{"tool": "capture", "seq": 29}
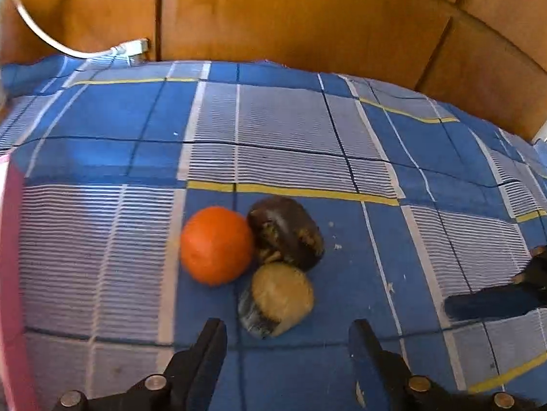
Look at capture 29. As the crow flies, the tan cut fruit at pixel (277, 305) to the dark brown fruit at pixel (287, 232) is 4 cm.
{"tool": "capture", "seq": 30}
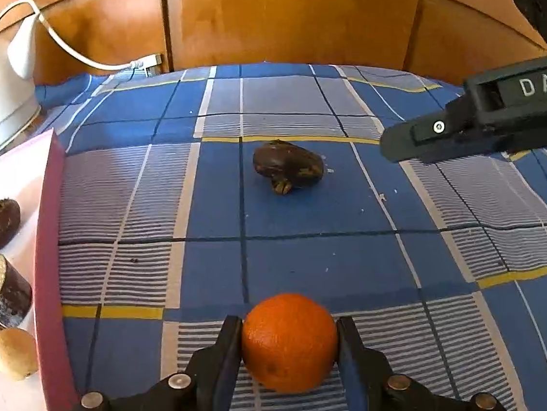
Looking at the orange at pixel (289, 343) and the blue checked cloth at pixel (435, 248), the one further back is the blue checked cloth.
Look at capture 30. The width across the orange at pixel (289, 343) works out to 3 cm.
